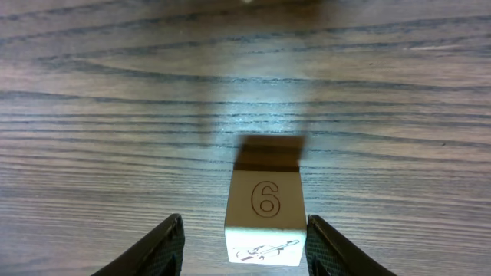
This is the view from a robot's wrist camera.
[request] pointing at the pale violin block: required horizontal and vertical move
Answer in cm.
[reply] I'd say 0.8 cm to the right and 0.4 cm up.
